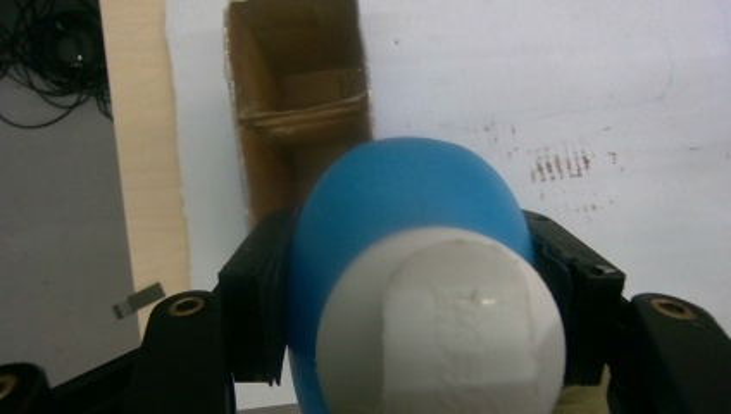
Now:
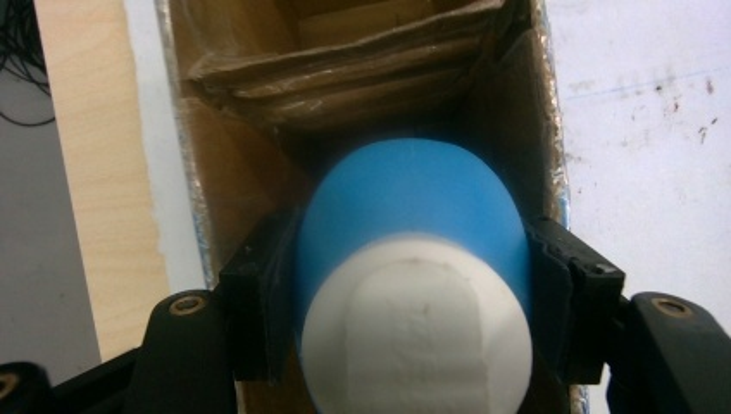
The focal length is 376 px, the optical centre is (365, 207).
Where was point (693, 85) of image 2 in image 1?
[505, 128]
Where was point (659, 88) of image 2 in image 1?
[487, 129]
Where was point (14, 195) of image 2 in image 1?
[6, 190]
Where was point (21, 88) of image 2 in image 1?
[21, 94]
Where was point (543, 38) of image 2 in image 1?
[371, 113]
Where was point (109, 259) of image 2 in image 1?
[146, 222]
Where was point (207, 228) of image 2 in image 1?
[245, 177]
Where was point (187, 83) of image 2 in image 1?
[238, 120]
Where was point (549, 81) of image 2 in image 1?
[372, 128]
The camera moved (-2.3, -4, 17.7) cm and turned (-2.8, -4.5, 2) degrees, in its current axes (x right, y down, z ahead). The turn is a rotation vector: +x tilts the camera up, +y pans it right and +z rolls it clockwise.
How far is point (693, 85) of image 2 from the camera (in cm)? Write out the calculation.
In image 1: (505, 128)
Lens distortion: small
Corrected for the turn = (505, 128) rotated by (2.8, 4.5, -2) degrees = (538, 100)
Disparity in x = 538 - 693 = -155 px
Pixels from centre = 538 - 365 = 173 px
Depth = (focal length * move right - pixels from centre * move ahead) / disparity = (376 * (-2.3) - 173 * 17.7) / (-155) = (-864.8 - 3062.1) / (-155) = -3926.9 / (-155) = 25.3 cm
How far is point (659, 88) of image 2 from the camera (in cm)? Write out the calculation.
In image 1: (487, 129)
Lens distortion: small
Corrected for the turn = (487, 129) rotated by (2.8, 4.5, -2) degrees = (519, 102)
Disparity in x = 519 - 659 = -140 px
Pixels from centre = 519 - 365 = 154 px
Depth = (focal length * move right - pixels from centre * move ahead) / disparity = (376 * (-2.3) - 154 * 17.7) / (-140) = (-864.8 - 2725.8) / (-140) = -3590.6 / (-140) = 25.6 cm
